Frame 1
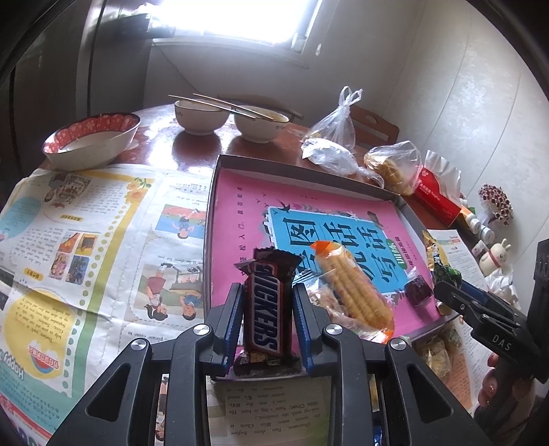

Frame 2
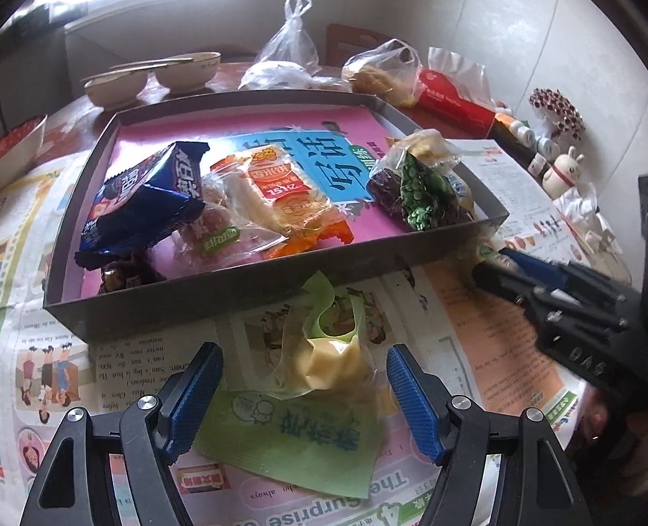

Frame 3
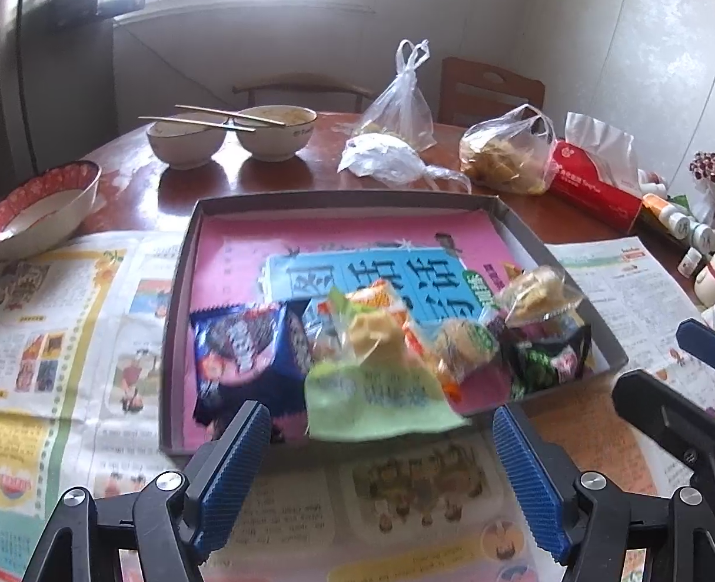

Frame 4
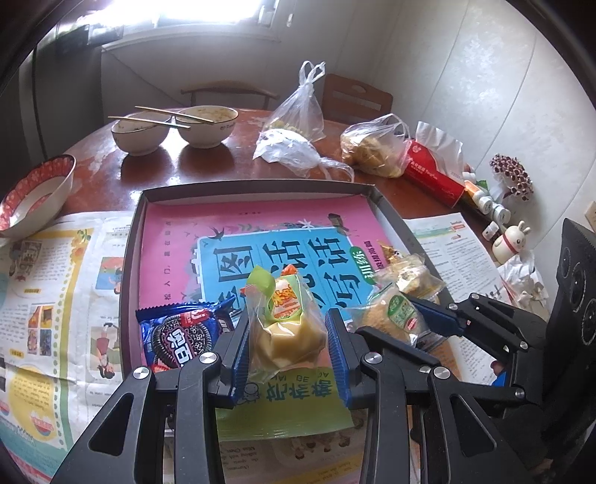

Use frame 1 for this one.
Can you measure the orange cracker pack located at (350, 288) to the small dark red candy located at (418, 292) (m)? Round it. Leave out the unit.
0.10
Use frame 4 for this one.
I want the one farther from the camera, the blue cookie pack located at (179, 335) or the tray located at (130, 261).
tray
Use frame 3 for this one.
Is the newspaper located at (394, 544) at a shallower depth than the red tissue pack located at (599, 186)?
Yes.
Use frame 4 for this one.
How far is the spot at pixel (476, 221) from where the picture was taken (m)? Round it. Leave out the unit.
0.46
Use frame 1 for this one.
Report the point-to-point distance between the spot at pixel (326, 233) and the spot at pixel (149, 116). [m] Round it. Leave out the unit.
0.50
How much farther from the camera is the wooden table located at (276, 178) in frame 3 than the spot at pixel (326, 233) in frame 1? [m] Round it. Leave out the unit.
0.20
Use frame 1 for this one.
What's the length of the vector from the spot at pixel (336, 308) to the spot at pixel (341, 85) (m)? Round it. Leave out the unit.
1.38
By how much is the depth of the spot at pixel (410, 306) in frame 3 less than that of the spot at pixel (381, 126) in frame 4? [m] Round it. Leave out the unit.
0.13
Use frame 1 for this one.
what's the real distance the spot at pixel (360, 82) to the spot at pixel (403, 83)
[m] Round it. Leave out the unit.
0.32
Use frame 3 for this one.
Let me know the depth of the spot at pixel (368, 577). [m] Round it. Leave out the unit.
0.14
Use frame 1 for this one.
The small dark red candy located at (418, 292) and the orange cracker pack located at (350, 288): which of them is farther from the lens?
small dark red candy
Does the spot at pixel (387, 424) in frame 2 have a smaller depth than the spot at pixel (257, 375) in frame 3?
Yes.
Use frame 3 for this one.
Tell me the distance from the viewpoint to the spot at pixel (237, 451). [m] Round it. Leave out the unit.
0.09
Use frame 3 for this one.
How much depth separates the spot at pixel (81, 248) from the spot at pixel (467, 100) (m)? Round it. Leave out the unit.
0.80
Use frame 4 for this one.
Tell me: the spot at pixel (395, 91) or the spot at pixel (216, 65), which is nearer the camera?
spot at pixel (216, 65)
